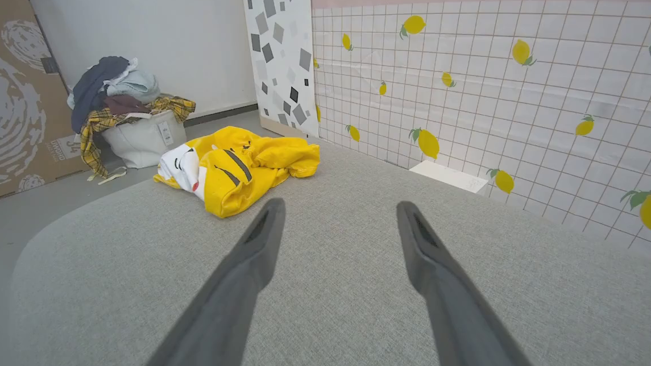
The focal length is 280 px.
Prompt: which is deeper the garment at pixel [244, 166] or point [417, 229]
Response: The garment at pixel [244, 166] is the farther one.

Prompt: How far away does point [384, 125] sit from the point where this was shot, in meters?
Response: Around 1.043 meters.

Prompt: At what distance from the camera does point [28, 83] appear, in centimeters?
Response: 109.0 centimeters from the camera.

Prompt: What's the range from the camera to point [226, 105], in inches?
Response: Approximately 76.6 inches.

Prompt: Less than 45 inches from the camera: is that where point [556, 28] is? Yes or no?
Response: Yes.

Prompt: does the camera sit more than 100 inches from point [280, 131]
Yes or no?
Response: No.

